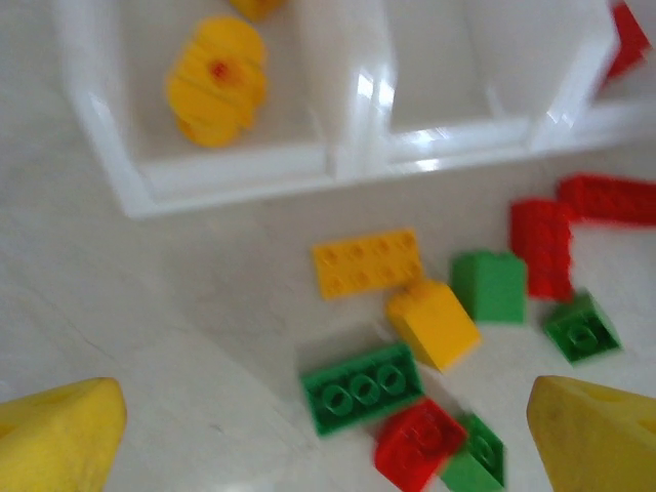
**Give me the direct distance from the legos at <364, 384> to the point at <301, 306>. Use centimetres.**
The distance is about 5.6cm.

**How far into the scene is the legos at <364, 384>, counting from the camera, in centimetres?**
Depth: 22.3cm.

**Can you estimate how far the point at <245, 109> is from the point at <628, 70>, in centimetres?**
Close to 26.1cm.

